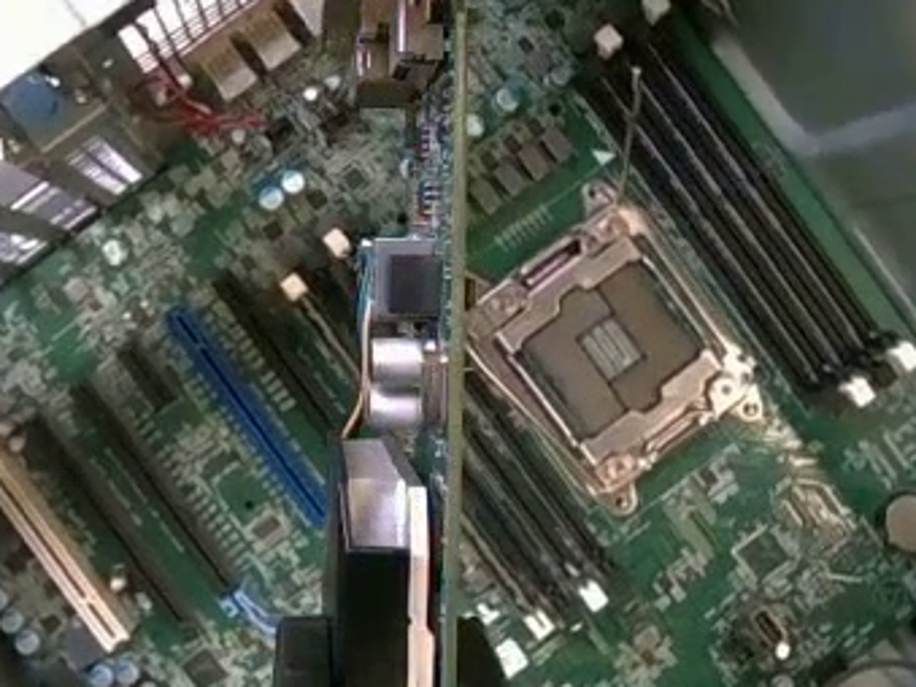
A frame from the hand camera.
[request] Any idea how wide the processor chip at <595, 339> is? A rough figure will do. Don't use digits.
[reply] Three inches
